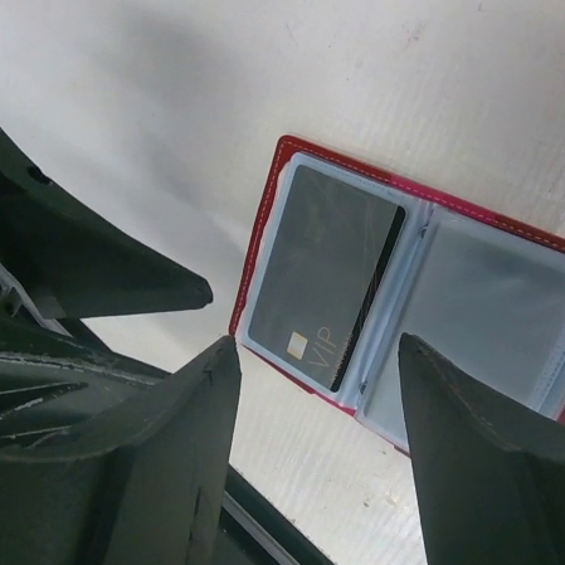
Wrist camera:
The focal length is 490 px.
For alignment with the card holder at column 364, row 257, is a rightward move of the end effector required? -> yes
Along the approach direction, how far is the card holder at column 364, row 257 past the fingertips, in metres? -> around 0.054 m
I need to know whether the black credit card at column 339, row 232 is less than 0.09 m from the hand's fingertips. -> yes
